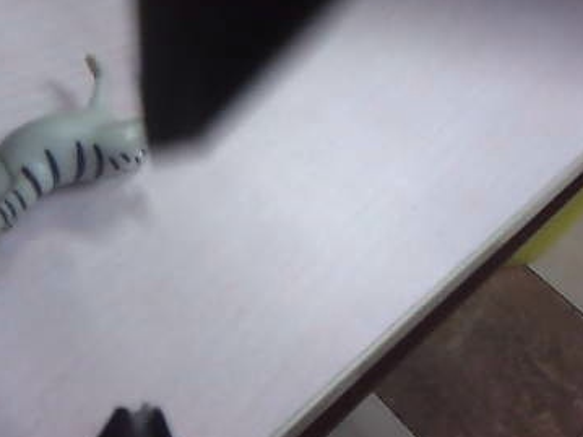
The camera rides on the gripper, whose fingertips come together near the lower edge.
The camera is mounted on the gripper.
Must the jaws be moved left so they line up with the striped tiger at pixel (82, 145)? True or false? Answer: true
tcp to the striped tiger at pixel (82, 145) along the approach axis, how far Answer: 85 millimetres
